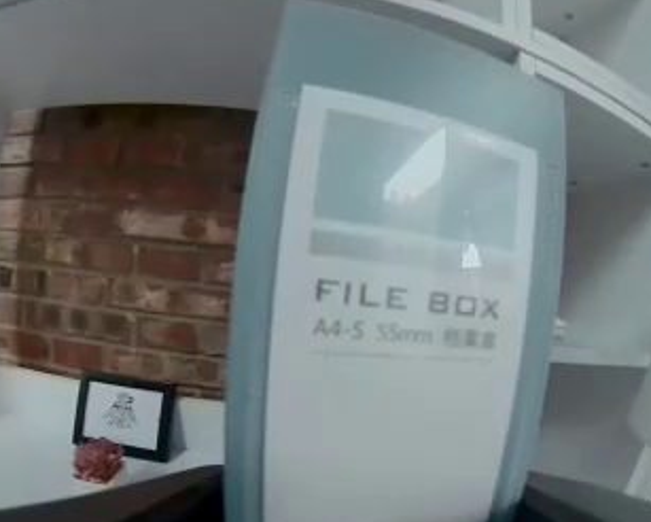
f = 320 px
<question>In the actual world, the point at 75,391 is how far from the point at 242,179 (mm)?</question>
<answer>About 427 millimetres.</answer>
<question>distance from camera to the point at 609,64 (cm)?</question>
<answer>About 37.3 centimetres.</answer>
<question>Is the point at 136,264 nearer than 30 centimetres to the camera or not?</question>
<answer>No.</answer>
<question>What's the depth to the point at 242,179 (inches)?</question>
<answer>About 20.3 inches.</answer>
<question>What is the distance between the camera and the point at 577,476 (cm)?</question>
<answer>About 31.0 centimetres.</answer>
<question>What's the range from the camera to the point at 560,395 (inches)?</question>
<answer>About 15.5 inches.</answer>
